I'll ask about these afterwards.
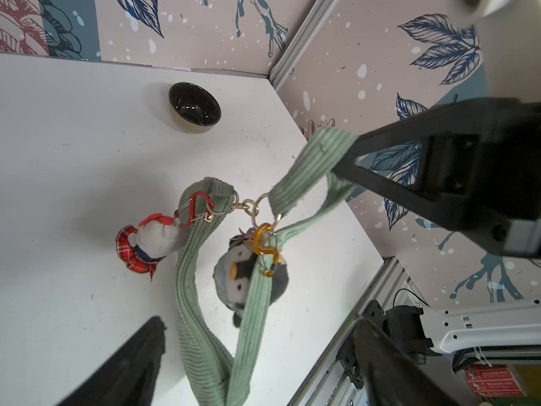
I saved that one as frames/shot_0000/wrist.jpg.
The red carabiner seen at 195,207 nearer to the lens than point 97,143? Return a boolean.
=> true
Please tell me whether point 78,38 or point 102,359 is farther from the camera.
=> point 78,38
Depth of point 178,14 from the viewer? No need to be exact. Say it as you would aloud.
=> fifty-three centimetres
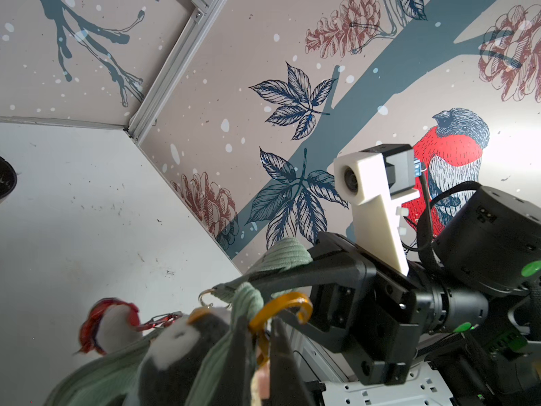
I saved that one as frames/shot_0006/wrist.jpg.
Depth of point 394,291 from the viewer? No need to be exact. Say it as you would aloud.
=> sixteen centimetres
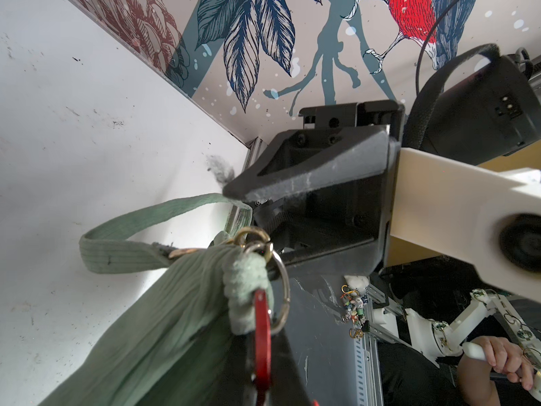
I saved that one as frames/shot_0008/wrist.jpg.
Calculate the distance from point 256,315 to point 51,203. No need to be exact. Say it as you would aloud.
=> forty centimetres
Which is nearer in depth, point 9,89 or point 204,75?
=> point 9,89
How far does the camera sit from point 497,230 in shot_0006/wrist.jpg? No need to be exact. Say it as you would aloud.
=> seventeen centimetres
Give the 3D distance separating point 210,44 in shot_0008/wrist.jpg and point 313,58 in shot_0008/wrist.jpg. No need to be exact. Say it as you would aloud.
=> twenty-five centimetres
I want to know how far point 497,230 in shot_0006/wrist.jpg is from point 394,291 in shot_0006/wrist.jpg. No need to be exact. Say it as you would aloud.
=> nine centimetres
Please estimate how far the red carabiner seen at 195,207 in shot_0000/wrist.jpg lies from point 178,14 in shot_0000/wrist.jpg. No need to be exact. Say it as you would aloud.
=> fifty-five centimetres
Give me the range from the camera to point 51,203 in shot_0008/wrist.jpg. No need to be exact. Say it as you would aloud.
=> thirty-two centimetres
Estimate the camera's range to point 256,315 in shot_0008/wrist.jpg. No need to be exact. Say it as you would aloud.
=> eight centimetres
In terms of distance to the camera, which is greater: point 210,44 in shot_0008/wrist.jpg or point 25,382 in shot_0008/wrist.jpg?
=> point 210,44 in shot_0008/wrist.jpg
